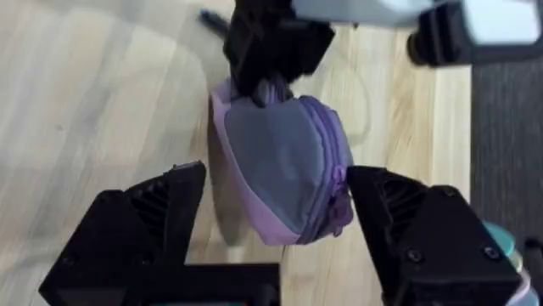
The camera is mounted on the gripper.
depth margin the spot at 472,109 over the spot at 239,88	168.1 centimetres
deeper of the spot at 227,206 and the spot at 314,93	The spot at 314,93
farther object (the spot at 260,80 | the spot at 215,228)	The spot at 215,228
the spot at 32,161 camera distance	28.6 centimetres
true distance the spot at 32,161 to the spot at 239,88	20.3 centimetres
